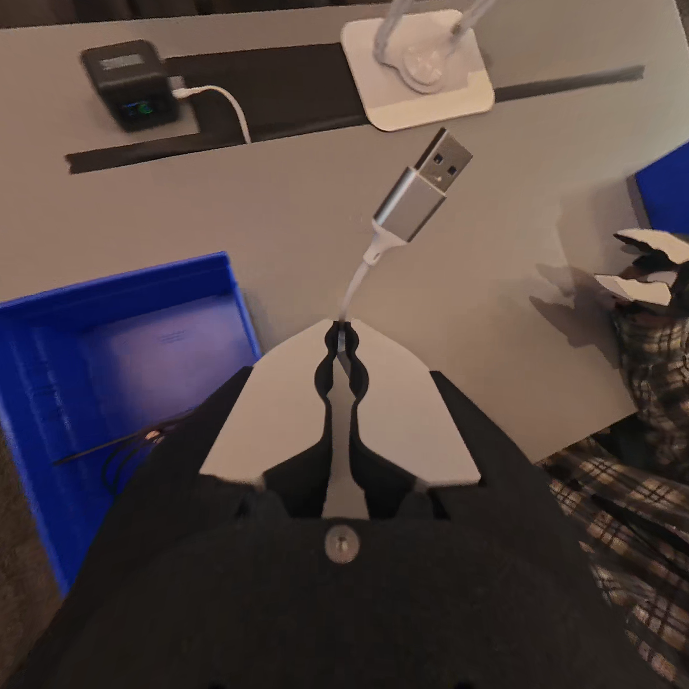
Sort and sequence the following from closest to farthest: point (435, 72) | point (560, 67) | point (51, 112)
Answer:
1. point (51, 112)
2. point (435, 72)
3. point (560, 67)

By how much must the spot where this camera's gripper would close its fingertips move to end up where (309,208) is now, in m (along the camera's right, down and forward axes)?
(-0.048, -0.181, 0.262)

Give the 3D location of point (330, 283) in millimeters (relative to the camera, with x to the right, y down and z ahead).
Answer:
(-19, -86, 407)

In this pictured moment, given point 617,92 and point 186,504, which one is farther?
point 617,92

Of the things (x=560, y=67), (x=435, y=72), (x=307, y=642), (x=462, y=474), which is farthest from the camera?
(x=560, y=67)

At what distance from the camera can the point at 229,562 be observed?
0.153ft

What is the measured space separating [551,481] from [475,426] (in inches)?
21.85

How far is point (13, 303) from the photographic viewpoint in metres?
0.24

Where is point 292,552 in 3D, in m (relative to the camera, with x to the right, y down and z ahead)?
(-0.009, 0.035, 0.048)

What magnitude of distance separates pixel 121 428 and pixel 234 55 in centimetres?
50.7

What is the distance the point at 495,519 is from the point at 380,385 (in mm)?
43

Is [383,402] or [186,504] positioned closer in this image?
[186,504]

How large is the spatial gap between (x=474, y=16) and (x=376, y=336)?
0.58 m

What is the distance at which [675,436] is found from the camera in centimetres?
48.8

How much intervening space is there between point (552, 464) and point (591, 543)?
127 millimetres

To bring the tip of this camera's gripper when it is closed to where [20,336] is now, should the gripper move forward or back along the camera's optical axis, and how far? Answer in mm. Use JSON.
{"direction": "forward", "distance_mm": 130}

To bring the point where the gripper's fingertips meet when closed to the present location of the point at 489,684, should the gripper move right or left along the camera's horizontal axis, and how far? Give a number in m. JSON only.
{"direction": "right", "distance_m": 0.019}

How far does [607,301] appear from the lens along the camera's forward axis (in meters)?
0.51

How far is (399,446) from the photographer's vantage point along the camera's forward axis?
0.07 m

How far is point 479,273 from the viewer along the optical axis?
1.501ft

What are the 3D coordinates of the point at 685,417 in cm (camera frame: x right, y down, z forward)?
(55.7, 11.9, 47.2)

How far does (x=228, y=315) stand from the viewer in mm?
375

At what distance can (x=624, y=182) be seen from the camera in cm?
52.6

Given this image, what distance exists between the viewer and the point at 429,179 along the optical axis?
0.288 feet

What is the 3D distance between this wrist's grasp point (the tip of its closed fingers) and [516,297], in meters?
0.43

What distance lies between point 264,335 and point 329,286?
0.11 m
